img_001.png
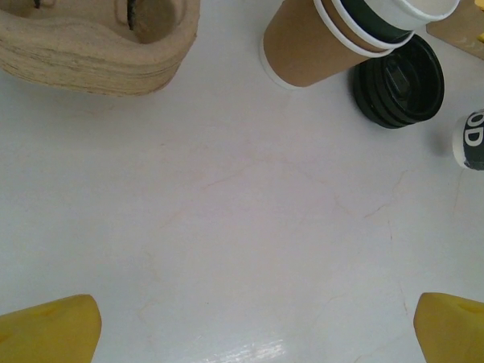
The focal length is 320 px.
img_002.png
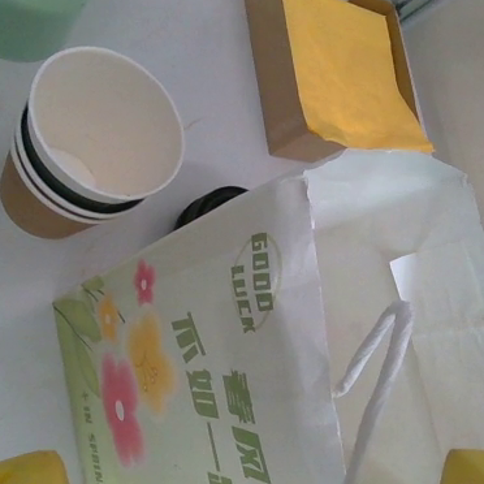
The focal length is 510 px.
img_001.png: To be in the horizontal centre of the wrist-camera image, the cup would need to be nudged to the left.
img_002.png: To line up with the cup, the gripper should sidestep left.
